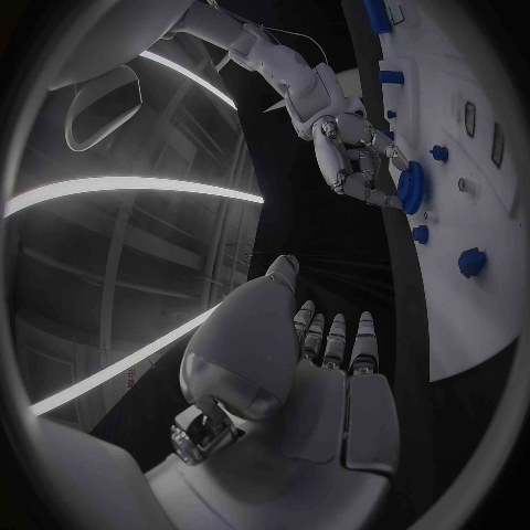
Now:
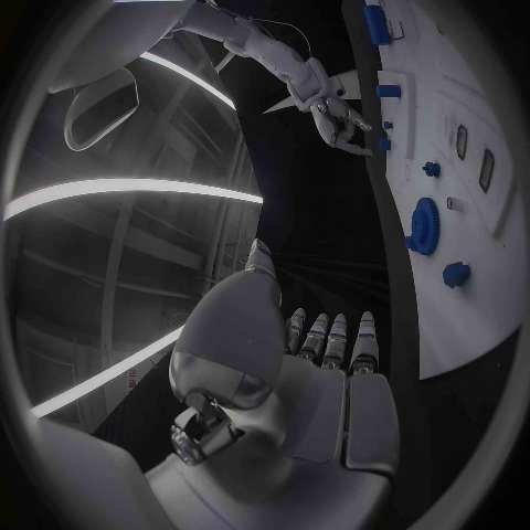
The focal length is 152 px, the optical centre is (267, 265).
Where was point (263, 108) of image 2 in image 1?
[263, 107]
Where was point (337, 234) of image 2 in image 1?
[338, 234]
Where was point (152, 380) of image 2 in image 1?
[150, 380]
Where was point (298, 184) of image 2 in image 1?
[299, 184]
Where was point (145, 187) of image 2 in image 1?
[144, 185]
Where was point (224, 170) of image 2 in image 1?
[225, 170]
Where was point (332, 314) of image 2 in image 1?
[331, 313]
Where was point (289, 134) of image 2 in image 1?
[290, 133]
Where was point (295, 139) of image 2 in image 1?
[296, 138]
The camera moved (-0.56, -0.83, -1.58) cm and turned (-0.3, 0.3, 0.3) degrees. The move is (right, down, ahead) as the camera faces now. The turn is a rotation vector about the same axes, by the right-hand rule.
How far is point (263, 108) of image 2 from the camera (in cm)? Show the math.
Same point in image 1: (263, 107)
Lens distortion: small
Without the rotation = (263, 107) rotated by (0.3, -0.3, -0.3) degrees = (261, 105)
Parallax in y = 105 - 108 = -3 px, too small to triangulate
Estimated depth: about 110.3 cm
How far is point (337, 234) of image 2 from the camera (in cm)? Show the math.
Same point in image 1: (338, 234)
Lens distortion: too large to triangulate
Estimated depth: about 111.7 cm
